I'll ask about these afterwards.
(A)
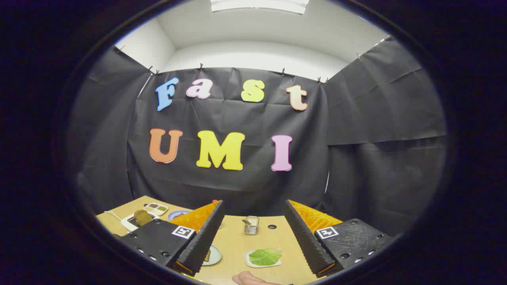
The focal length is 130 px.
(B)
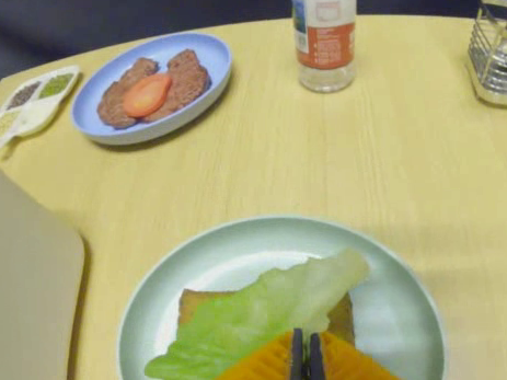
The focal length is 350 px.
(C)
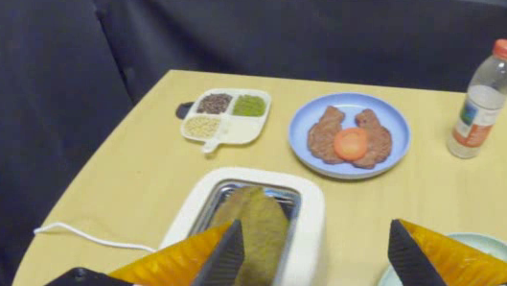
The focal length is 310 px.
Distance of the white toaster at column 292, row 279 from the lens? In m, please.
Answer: 0.201
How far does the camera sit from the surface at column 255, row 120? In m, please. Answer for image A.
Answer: 0.980
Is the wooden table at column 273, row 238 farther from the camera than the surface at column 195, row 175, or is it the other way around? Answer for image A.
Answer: surface at column 195, row 175
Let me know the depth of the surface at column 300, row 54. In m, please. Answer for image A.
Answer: 1.049
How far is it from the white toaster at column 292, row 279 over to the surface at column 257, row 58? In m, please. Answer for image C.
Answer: 0.656
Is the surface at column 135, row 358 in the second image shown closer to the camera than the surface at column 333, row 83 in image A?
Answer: yes
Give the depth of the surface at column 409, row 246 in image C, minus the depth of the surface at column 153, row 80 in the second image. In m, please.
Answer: -0.269
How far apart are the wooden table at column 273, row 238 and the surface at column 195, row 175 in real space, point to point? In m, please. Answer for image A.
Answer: 0.733
